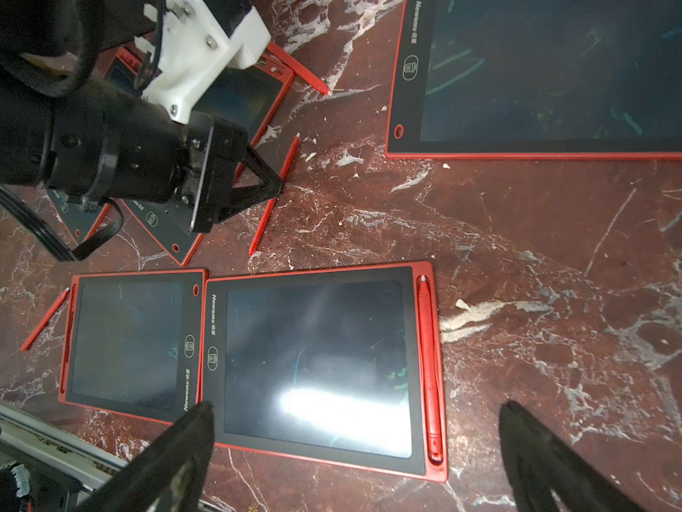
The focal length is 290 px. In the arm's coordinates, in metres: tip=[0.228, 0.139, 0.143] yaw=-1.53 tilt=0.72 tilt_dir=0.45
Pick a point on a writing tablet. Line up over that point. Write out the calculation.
Writing tablet: at (322, 361)
Where the gripper would land: (412, 357)
Gap right in the image ~ -0.074 m
Gap up in the image ~ -0.007 m
Image right, in the arm's axes = (cos(yaw), sin(yaw)) = (cos(-1.53), sin(-1.53)) = (0.041, -0.999)
Image up, in the arm's axes = (-sin(yaw), cos(yaw)) = (0.999, 0.041)
Move = gap right * image right + gap up * image up = -0.074 * (0.041, -0.999) + (-0.007) * (0.999, 0.041) = (-0.010, 0.074) m
Target = tip + move = (0.228, 0.139) + (-0.010, 0.074) = (0.218, 0.213) m
Length of the move = sqrt((-0.010)**2 + 0.074**2) = 0.075 m
Lined up already (within 0.02 m)? 0.075 >= 0.02, so no
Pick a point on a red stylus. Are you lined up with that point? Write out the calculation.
Red stylus: at (294, 146)
Where the gripper would land: (412, 357)
Gap right in the image ~ -0.107 m
Gap up in the image ~ 0.177 m
Image right, in the arm's axes = (cos(yaw), sin(yaw)) = (cos(-1.53), sin(-1.53)) = (0.041, -0.999)
Image up, in the arm's axes = (-sin(yaw), cos(yaw)) = (0.999, 0.041)
Move = gap right * image right + gap up * image up = -0.107 * (0.041, -0.999) + 0.177 * (0.999, 0.041) = (0.172, 0.114) m
Target = tip + move = (0.228, 0.139) + (0.172, 0.114) = (0.400, 0.253) m
Length of the move = sqrt(0.172**2 + 0.114**2) = 0.206 m
Lined up (within 0.02 m)? 0.206 >= 0.02, so no
